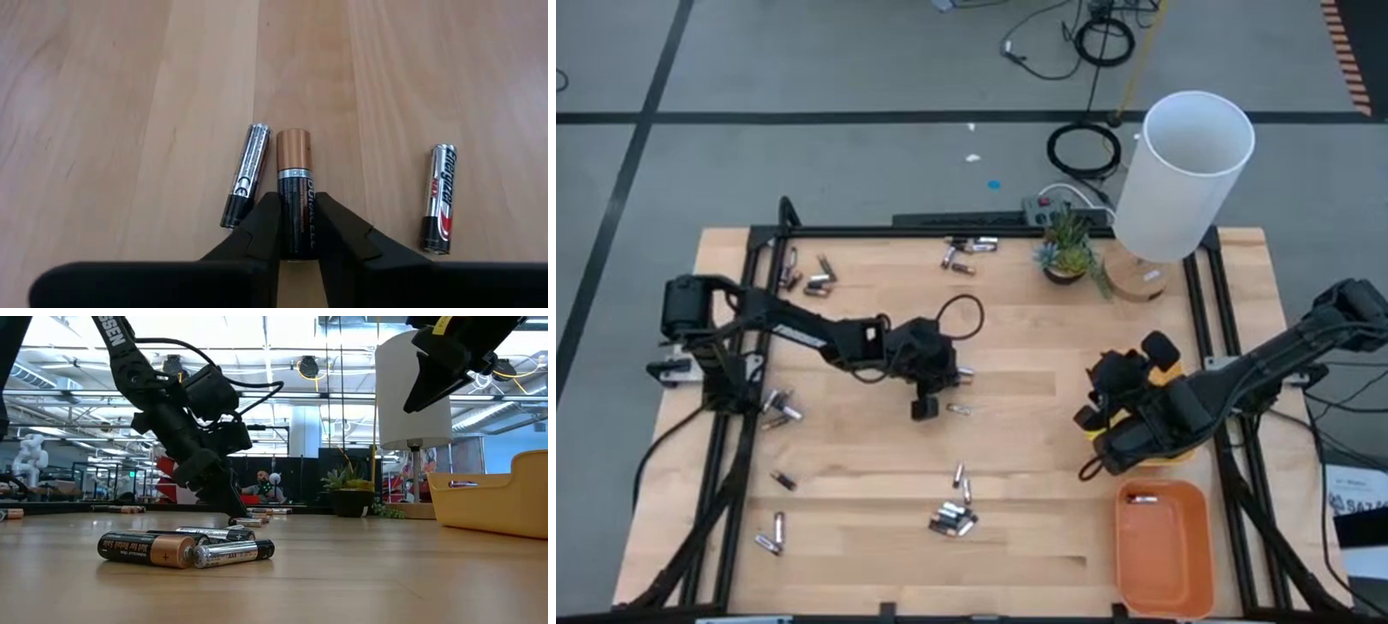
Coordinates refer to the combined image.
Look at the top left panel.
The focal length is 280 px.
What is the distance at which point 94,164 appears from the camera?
10.5cm

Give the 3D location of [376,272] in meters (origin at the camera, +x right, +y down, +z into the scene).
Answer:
(0.019, 0.023, 0.054)

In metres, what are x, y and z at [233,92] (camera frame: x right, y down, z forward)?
(-0.018, -0.027, 0.116)

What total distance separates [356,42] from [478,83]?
0.181 feet

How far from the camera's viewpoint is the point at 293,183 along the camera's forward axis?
0.10 meters

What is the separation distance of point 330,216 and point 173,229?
0.06 metres

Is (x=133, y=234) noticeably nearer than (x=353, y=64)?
Yes

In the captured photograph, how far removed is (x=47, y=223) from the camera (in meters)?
0.10

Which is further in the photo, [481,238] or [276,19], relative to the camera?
[276,19]

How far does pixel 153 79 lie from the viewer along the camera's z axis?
0.385 ft

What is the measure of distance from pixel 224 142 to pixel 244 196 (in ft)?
0.08

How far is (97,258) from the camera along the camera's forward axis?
0.311ft

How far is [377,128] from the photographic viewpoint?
0.367ft

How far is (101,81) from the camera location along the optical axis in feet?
0.38

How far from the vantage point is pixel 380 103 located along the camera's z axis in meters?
0.12

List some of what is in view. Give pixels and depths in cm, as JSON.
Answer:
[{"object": "red-and-silver battery", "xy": [439, 198], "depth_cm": 9.7}, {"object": "dark silvery battery", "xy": [245, 173], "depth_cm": 9.8}, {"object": "copper-topped battery", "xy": [294, 184], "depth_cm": 9.6}]
